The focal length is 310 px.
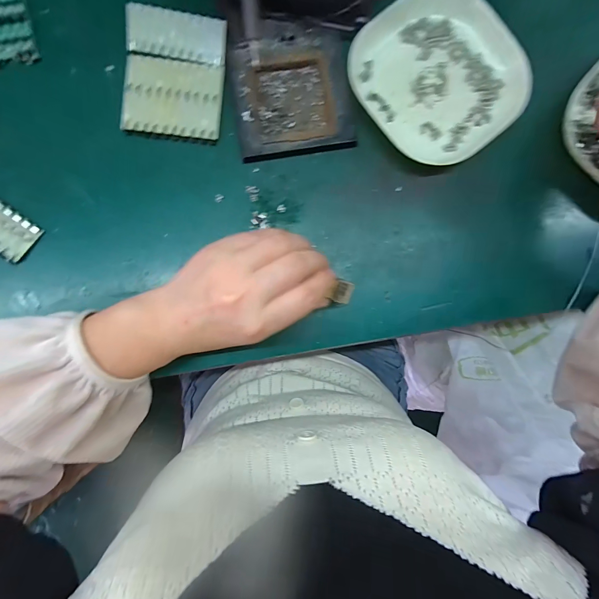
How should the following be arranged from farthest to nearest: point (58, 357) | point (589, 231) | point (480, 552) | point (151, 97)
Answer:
point (589, 231), point (151, 97), point (58, 357), point (480, 552)

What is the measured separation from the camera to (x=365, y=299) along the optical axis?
11.06 inches

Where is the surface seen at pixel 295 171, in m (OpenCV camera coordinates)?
(-0.004, -0.115, 0.277)

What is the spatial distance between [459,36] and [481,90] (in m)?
0.05

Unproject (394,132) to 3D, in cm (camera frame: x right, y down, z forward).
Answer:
(8.6, -15.0, 27.8)

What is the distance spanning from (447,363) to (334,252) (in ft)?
1.68

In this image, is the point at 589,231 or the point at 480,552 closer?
the point at 480,552

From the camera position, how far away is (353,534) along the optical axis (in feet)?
0.61

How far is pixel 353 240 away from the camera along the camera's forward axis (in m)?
0.28

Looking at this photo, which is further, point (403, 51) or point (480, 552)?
point (403, 51)

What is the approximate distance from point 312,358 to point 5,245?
0.31 meters

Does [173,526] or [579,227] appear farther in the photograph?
[579,227]

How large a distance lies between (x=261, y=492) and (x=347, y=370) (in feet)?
0.66

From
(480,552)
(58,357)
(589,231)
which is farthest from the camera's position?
(589,231)

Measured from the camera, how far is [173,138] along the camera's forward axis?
10.62 inches

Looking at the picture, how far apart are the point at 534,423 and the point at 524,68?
562 mm

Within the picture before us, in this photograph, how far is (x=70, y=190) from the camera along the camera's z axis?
26.2 centimetres

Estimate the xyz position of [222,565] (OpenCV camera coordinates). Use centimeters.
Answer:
(-4.2, 14.7, 17.0)

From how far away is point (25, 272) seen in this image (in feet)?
0.86

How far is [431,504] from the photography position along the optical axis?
200mm

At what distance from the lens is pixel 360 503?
20.0 centimetres

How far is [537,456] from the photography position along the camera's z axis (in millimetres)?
520

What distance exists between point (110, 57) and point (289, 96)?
0.16 metres
